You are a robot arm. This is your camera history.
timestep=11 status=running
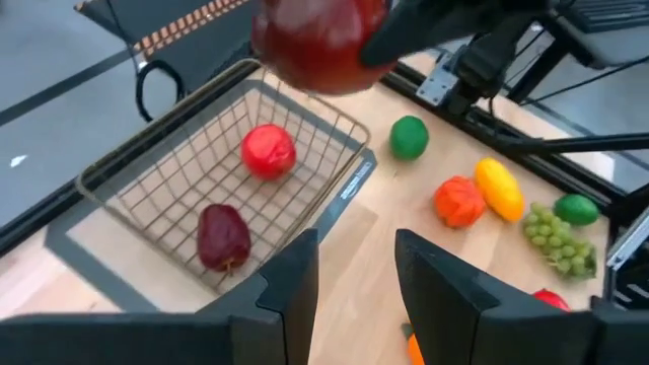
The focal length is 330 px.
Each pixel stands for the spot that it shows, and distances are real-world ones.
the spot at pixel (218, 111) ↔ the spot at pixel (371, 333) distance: 427 millimeters
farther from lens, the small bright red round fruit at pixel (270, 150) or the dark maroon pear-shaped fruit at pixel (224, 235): The small bright red round fruit
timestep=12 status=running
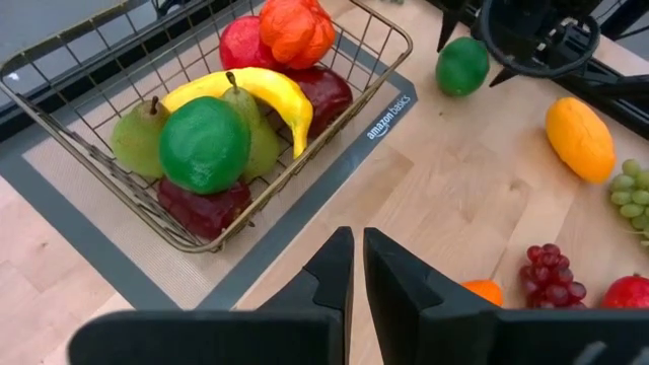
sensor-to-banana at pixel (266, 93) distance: 312 millimeters
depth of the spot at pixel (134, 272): 307 millimeters
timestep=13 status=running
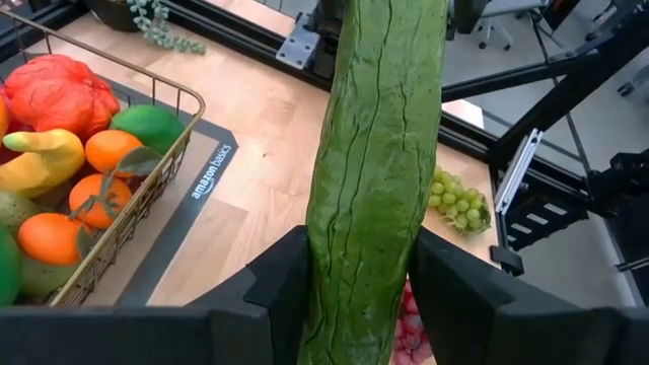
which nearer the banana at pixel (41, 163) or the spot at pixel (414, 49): The spot at pixel (414, 49)
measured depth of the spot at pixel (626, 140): 2964 millimeters
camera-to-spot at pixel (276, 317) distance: 64 millimeters
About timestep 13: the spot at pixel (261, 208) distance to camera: 409 millimeters
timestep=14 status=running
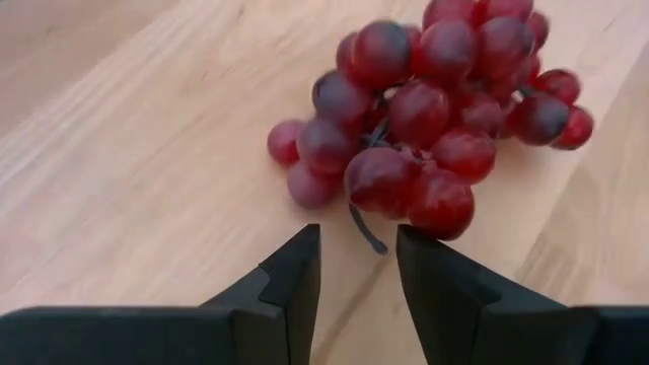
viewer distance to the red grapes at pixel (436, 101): 96 millimeters
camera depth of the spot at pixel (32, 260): 111 millimeters
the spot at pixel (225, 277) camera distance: 116 millimeters
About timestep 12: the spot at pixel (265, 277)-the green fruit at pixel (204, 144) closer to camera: The green fruit at pixel (204, 144)
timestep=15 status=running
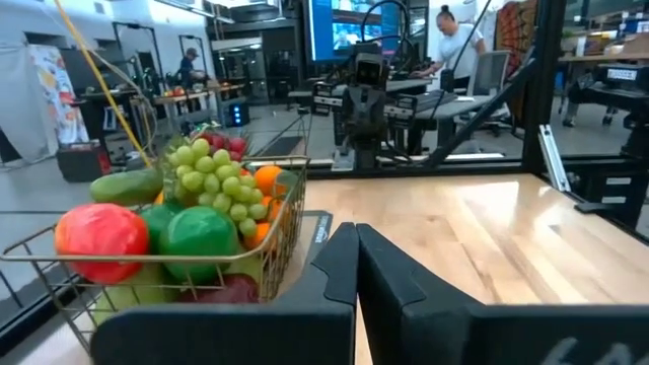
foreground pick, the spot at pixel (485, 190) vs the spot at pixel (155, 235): The spot at pixel (155, 235)
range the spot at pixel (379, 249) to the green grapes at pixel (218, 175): 294 millimeters
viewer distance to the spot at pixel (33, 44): 4288 millimeters
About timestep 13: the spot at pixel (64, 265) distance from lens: 234 millimeters
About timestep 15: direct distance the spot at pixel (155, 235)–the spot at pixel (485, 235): 430 millimeters
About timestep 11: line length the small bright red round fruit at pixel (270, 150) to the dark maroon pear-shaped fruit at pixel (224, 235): 138 millimeters
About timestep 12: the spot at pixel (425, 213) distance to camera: 378 millimeters
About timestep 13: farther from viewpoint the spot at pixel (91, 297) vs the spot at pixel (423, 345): The spot at pixel (423, 345)
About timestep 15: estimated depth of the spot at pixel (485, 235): 479 millimeters
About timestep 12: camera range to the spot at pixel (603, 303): 346 millimeters
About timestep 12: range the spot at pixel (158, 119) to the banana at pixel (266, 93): 98 millimeters
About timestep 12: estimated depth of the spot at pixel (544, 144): 449 millimeters
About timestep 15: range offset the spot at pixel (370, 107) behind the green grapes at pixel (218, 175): 180 millimeters
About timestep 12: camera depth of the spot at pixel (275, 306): 59 millimeters
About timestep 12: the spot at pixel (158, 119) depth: 286 millimeters
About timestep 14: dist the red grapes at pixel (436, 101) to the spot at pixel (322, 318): 82 millimeters
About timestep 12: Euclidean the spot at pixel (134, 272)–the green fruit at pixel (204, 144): 161 millimeters
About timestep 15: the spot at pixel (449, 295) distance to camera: 62 millimeters
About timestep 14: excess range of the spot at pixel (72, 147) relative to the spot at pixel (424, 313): 41 millimeters
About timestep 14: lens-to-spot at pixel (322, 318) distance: 116 millimeters
